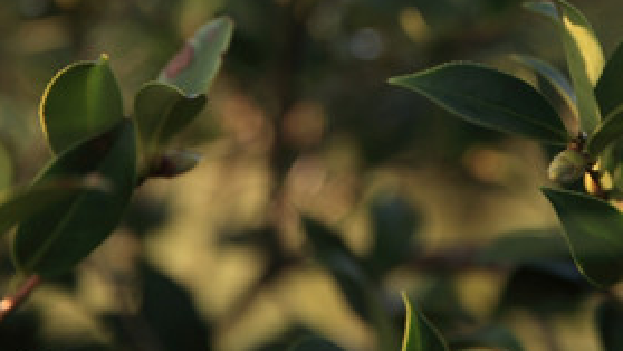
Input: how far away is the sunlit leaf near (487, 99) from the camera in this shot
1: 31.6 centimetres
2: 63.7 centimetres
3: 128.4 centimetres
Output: 1: 31.6 centimetres
